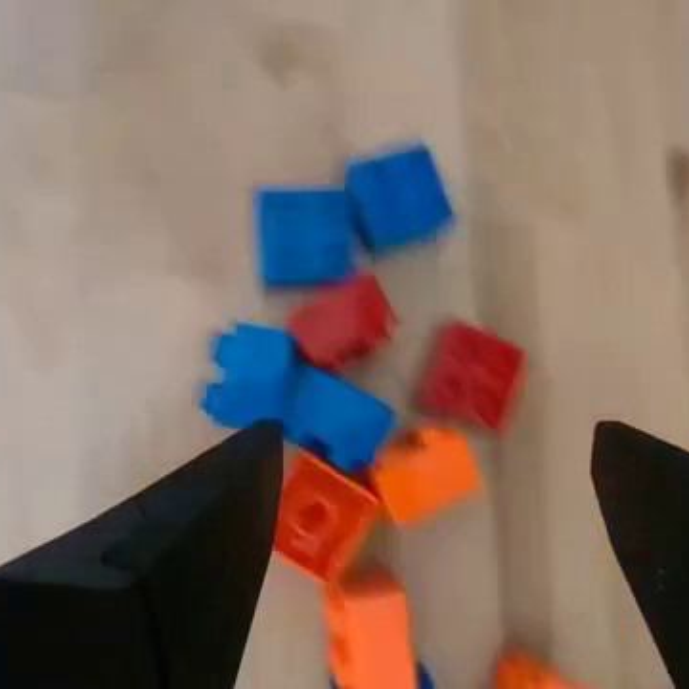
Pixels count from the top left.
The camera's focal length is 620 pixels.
What left-right and up-down translation of the end effector aligns it with the blue block at pixel [395, 182], leaving depth alone (centimeters)? A rough figure will do.
left 1 / up 4
Is the blue brick at pixel [339, 422] right of the gripper or left of it?
left
How far in front of the end effector tip, along its axis, is the blue brick at pixel [339, 422] (centimeters)? A rough figure will do.
9
How far ahead of your fingertips is the orange block at pixel [423, 475], counting only the way the gripper faces (centimeters)? A rough figure will do.
9
